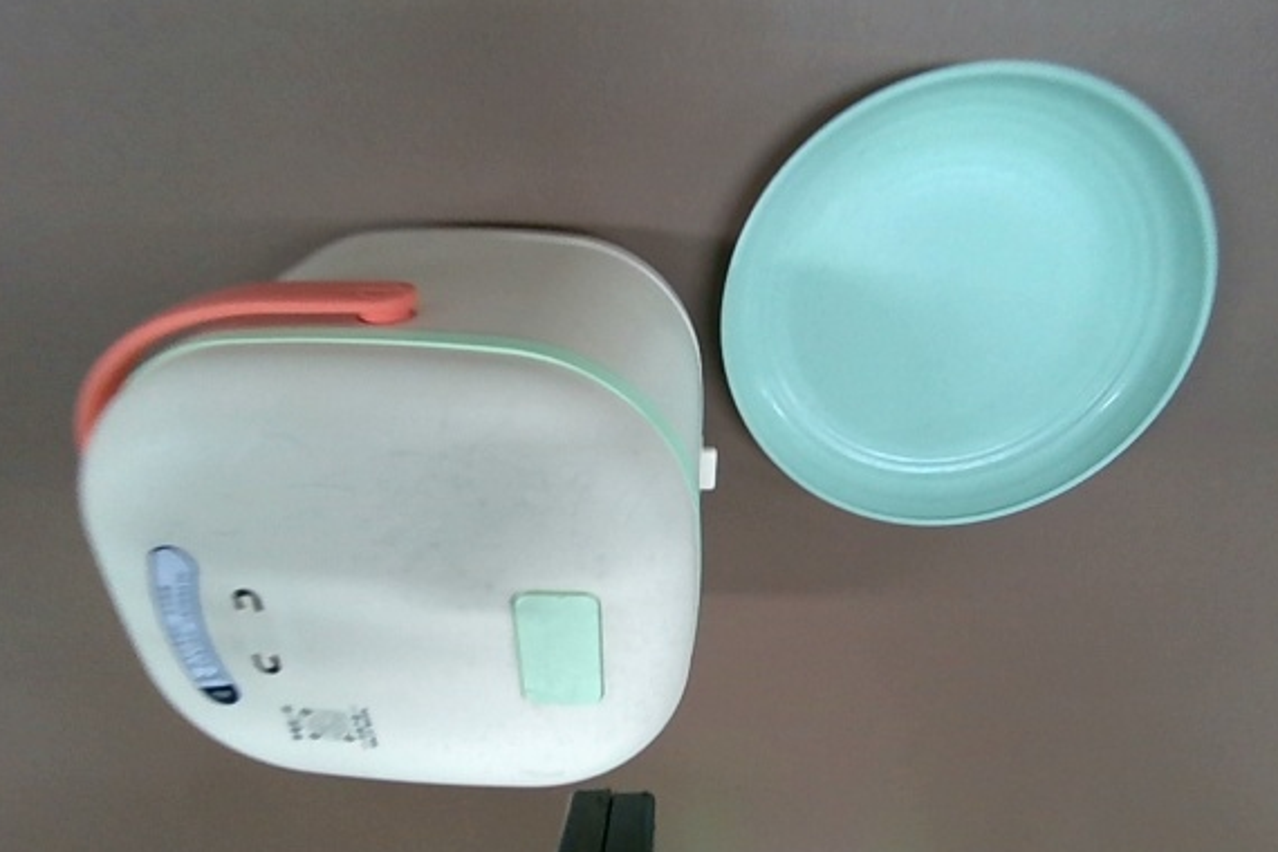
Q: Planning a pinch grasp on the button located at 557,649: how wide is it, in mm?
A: 25 mm.
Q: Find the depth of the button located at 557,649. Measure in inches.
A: 10.2 in.
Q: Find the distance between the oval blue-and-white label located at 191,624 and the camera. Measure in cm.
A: 26.2 cm.
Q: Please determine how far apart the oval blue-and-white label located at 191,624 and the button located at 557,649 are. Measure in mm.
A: 113 mm.
